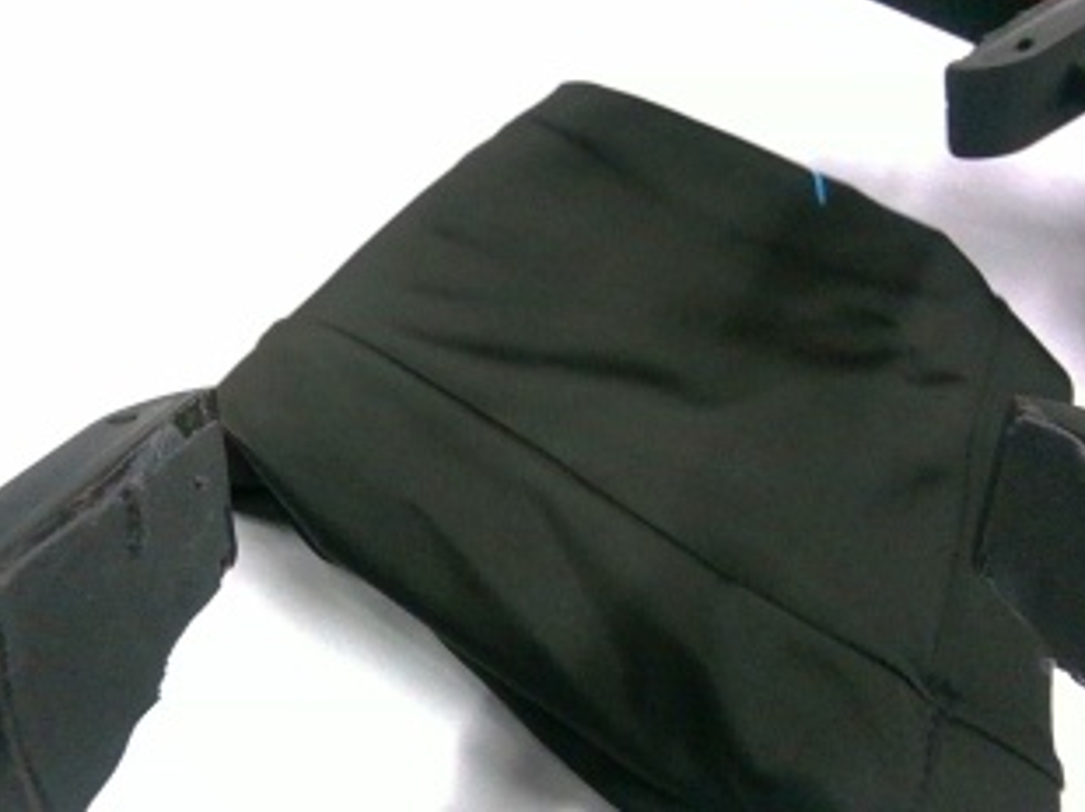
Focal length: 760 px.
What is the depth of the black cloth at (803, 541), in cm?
18.7
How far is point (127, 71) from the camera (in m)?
0.257
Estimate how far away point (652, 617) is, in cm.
15.6
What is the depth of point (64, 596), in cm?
6.3
